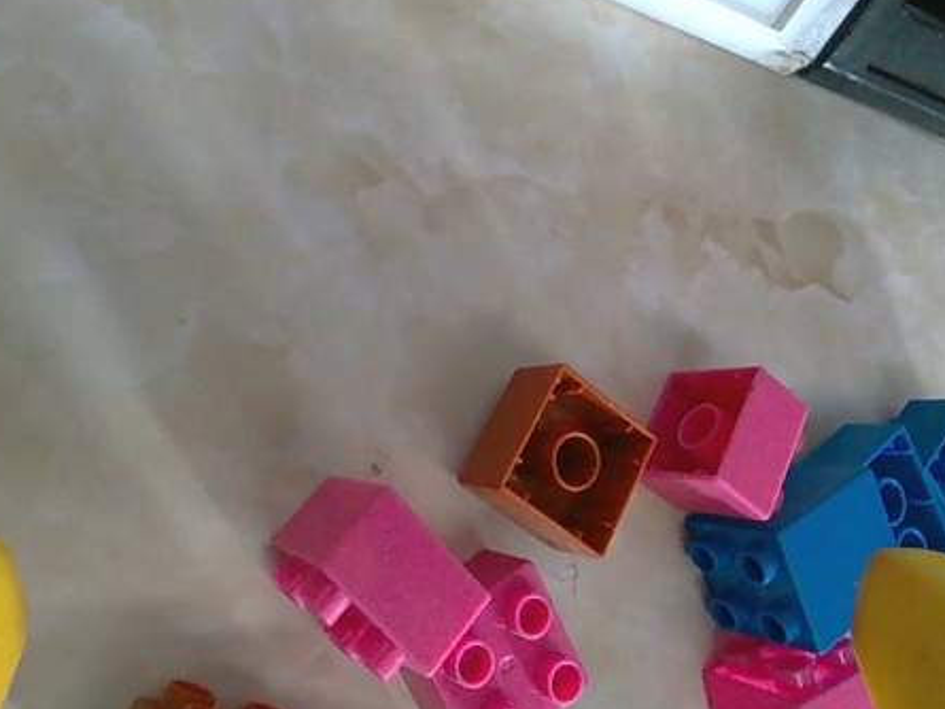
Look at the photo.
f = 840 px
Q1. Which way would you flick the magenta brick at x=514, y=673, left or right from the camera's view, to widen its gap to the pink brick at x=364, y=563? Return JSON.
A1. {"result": "right"}

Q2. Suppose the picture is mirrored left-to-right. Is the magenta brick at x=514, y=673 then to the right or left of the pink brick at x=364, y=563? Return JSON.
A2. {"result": "left"}

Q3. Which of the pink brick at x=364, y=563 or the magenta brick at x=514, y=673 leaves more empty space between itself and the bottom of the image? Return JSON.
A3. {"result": "the pink brick"}

